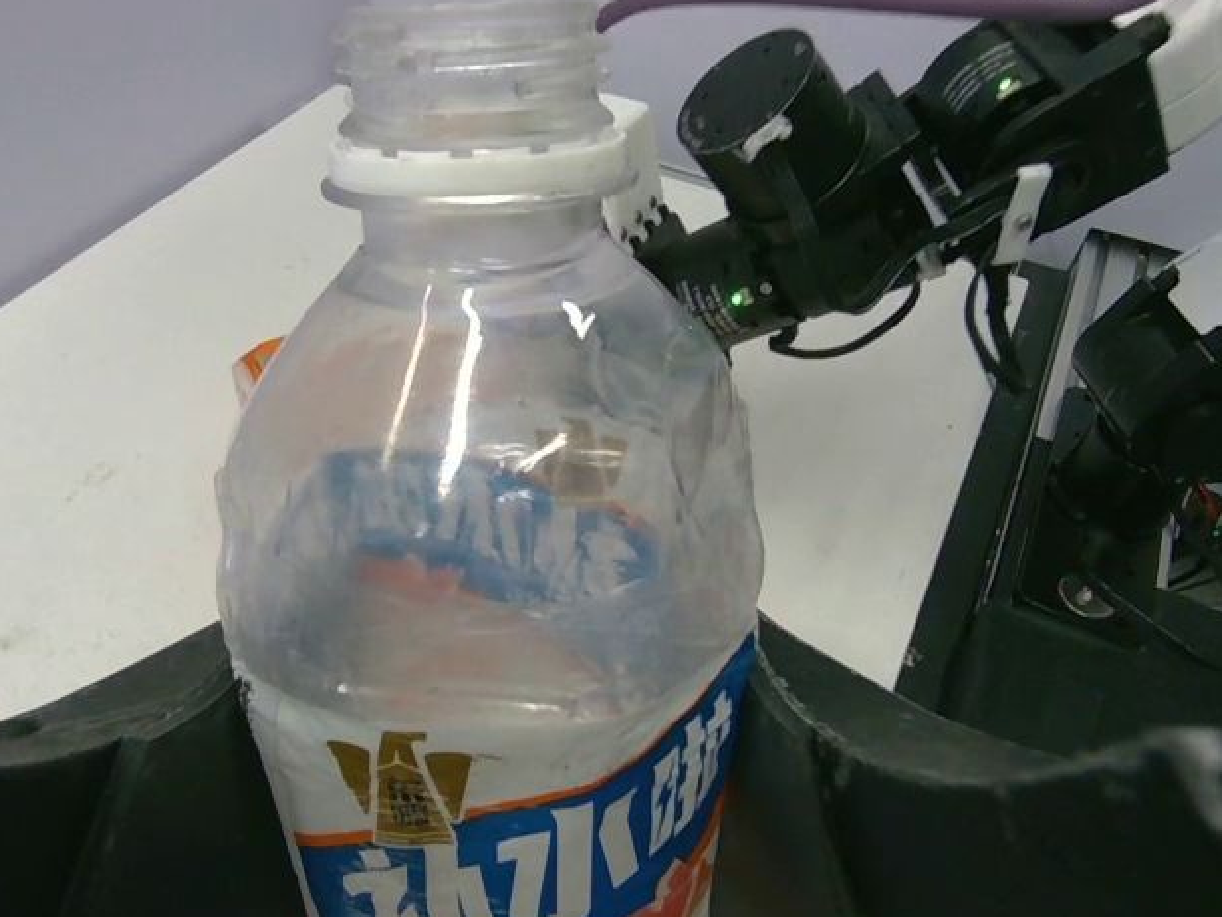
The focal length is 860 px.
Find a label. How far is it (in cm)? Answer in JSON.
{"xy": [483, 832], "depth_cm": 8.3}
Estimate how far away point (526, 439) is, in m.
0.08
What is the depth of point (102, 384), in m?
0.61
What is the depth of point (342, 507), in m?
0.08
